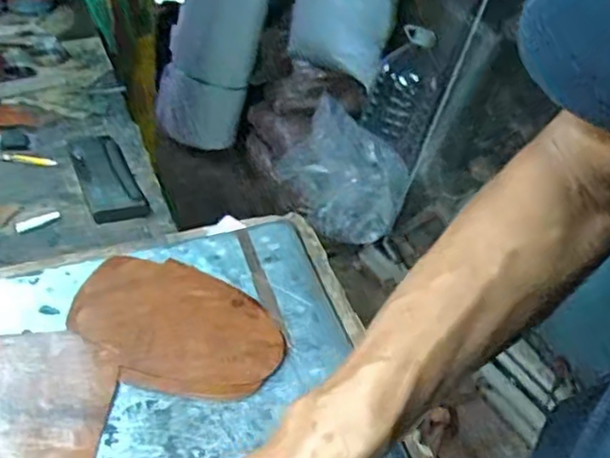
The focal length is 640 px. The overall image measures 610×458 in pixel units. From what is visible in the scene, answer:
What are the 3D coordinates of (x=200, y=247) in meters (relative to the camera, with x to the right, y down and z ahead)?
(-0.091, 0.016, 0.559)

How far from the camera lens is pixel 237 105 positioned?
2258 mm

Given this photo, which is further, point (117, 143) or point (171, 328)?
point (117, 143)

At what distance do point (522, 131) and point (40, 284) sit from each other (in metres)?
1.637

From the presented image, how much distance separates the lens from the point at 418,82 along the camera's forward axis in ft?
5.810

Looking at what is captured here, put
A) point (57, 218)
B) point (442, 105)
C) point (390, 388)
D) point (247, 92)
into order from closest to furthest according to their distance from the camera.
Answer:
point (390, 388) < point (57, 218) < point (442, 105) < point (247, 92)

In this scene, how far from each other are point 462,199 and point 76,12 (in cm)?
123.6

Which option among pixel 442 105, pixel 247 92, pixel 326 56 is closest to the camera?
pixel 442 105

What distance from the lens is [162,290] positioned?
1.688 feet

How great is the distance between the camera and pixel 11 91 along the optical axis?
2.755 ft

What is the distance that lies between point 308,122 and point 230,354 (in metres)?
1.614

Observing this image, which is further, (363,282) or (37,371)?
(363,282)

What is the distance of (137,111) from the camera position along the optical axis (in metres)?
1.992

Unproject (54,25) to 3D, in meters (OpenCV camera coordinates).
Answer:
(-0.424, -0.345, 1.084)

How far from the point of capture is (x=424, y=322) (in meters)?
0.332

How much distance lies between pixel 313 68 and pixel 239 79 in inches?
13.65

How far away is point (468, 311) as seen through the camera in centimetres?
33.1

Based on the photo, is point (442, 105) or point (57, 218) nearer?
point (57, 218)

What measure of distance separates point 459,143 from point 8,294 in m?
1.503

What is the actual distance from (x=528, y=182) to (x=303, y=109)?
69.02 inches

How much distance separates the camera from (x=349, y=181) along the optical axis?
1.792 meters

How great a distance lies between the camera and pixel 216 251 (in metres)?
0.555

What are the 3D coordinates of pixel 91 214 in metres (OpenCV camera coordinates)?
(-0.209, -0.014, 0.628)
